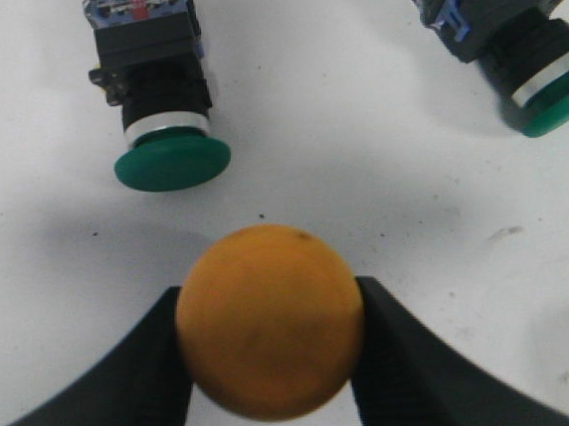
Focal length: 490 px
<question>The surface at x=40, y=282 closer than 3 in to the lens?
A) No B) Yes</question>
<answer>A)</answer>
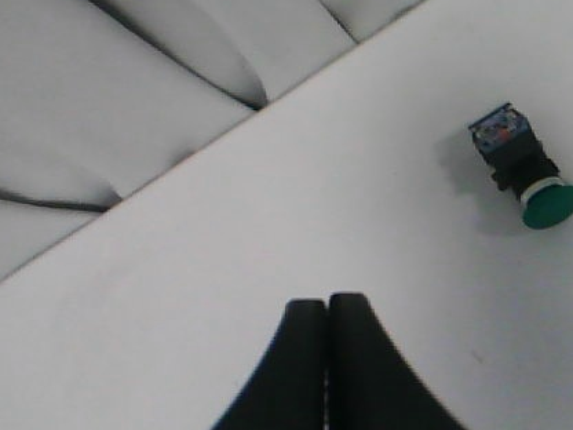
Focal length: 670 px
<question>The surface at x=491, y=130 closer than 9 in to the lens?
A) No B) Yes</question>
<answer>A)</answer>
